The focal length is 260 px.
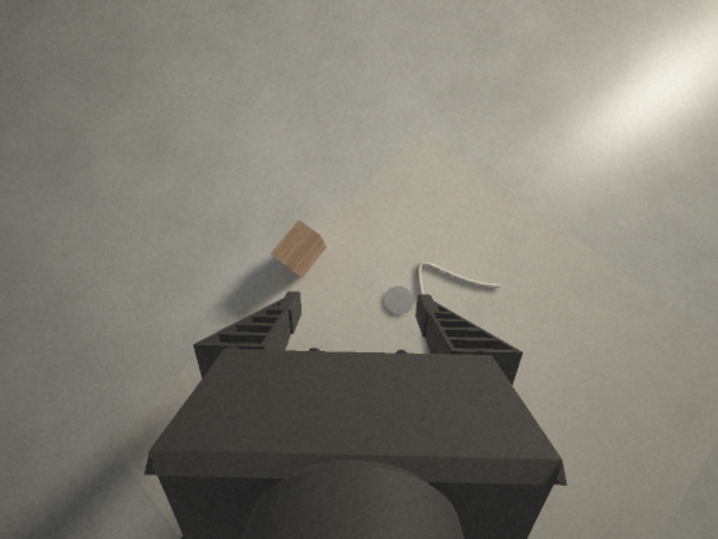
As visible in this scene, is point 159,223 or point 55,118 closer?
point 159,223

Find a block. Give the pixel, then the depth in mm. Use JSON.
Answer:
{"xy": [299, 249], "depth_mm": 205}

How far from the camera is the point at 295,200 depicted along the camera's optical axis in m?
0.249

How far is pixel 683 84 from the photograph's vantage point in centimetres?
26.1

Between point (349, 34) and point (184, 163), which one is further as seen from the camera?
point (349, 34)

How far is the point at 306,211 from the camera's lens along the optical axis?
24.6cm

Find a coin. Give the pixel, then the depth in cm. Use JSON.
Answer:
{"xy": [398, 301], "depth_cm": 22.2}

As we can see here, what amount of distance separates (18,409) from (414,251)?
14.11 inches

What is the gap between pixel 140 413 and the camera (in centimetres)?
21.2

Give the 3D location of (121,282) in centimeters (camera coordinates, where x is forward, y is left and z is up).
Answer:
(23.8, 21.7, -1.2)

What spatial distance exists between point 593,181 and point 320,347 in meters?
0.291

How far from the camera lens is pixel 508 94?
0.266 m

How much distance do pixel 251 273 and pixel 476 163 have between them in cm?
23.5

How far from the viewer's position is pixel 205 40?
0.298 meters

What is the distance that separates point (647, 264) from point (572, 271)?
6.3 centimetres

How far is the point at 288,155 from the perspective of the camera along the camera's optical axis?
26.1 centimetres

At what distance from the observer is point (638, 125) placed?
25.3cm

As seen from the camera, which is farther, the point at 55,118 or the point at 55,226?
the point at 55,118

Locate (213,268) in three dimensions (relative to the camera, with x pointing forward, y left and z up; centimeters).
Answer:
(23.7, 13.2, 0.1)
